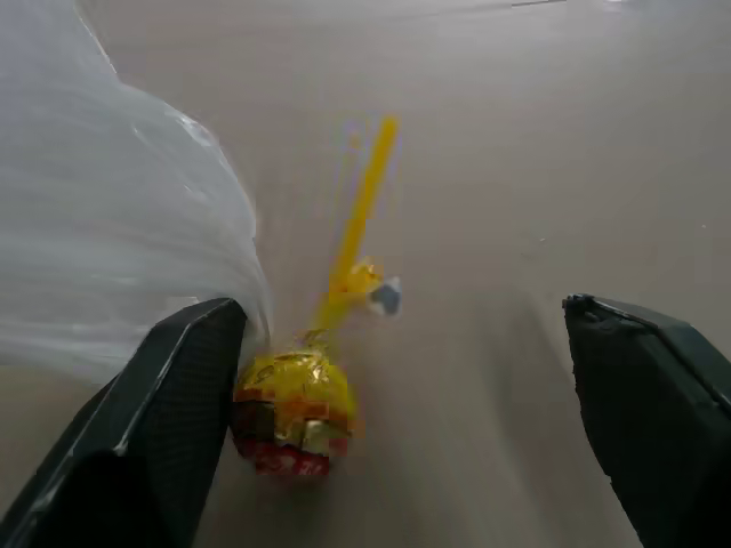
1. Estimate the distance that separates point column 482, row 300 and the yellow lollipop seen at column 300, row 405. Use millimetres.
56 millimetres
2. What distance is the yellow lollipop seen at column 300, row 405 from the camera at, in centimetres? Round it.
9 centimetres
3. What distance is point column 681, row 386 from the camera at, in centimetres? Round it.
6 centimetres
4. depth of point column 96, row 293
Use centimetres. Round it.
9 centimetres
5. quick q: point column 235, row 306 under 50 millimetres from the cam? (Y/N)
N
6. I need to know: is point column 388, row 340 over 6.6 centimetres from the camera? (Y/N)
Y
